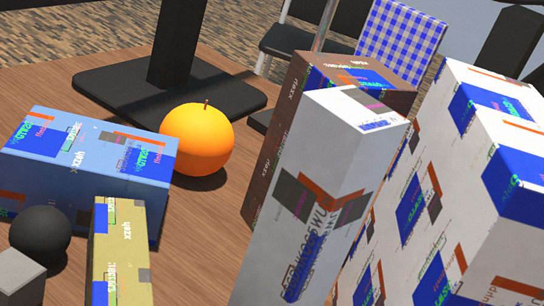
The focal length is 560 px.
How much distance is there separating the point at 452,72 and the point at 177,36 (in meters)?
0.396

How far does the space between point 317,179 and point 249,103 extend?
0.433m

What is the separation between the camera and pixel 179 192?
1.760ft

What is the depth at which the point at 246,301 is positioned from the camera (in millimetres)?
369

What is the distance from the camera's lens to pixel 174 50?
672 millimetres

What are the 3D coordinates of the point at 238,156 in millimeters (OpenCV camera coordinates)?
(-38, 4, 627)

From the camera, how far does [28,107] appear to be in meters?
0.585

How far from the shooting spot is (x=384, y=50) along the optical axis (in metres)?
1.803

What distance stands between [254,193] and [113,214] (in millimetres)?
145

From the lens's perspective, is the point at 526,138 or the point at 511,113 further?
the point at 511,113

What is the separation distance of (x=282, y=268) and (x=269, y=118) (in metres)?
0.377

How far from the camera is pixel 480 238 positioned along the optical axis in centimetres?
24.9

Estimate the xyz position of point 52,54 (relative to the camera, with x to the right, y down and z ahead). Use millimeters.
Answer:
(-1056, -475, 2676)

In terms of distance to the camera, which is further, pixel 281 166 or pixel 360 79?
pixel 360 79

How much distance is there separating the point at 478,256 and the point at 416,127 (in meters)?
0.152

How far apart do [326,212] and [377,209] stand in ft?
0.398

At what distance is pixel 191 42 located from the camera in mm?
695

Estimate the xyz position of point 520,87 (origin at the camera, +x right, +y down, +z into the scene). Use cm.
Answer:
(16.2, -4.3, 36.3)

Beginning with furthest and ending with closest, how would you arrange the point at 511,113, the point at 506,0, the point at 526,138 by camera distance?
the point at 506,0 > the point at 511,113 > the point at 526,138

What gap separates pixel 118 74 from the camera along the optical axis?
2.261ft

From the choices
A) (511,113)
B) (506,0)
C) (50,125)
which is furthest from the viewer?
(506,0)

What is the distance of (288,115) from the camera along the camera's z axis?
463 mm

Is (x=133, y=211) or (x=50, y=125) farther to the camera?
(x=50, y=125)
